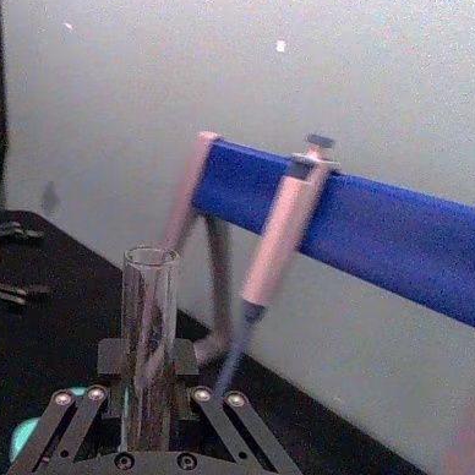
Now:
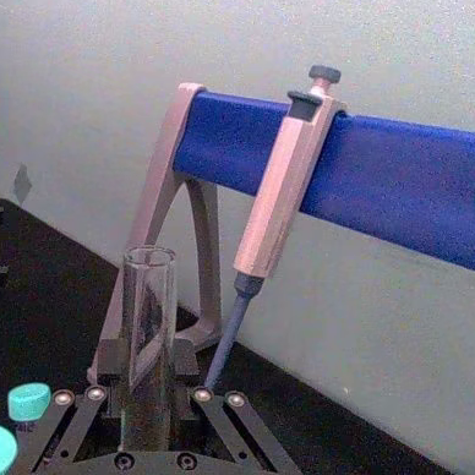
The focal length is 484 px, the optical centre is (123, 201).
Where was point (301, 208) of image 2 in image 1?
[300, 249]
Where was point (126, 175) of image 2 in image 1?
[148, 200]
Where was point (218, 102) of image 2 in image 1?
[232, 151]
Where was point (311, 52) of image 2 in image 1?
[316, 104]
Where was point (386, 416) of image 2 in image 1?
[377, 427]
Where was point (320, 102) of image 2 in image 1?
[313, 165]
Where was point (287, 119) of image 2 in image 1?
[286, 177]
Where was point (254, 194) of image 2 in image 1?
[259, 234]
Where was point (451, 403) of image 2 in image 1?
[432, 417]
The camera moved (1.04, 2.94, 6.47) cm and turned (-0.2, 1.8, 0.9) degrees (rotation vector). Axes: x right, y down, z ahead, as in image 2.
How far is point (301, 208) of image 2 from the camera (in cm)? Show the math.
In image 1: (300, 249)
Lens distortion: small
Corrected for the turn = (300, 249) rotated by (0.2, -1.8, -0.9) degrees = (284, 244)
Shift in y = 244 - 208 = 36 px
Pixels from centre = 244 - 201 = 43 px
Depth = (focal length × move down - pixels from centre × move ahead) / shift = (484 × 2.94 - 43 × 6.47) / 36 = (1422.96 - 278.21) / 36 = 1144.75 / 36 = 31.8 cm
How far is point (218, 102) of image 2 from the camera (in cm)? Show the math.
In image 1: (232, 151)
Lens distortion: small
Corrected for the turn = (232, 151) rotated by (0.2, -1.8, -0.9) degrees = (215, 148)
Shift in y = 148 - 102 = 46 px
Pixels from centre = 148 - 201 = -53 px
Depth = (focal length × move down - pixels from centre × move ahead) / shift = (484 × 2.94 - (-53) × 6.47) / 46 = (1422.96 - (-342.91)) / 46 = 1765.87 / 46 = 38.4 cm
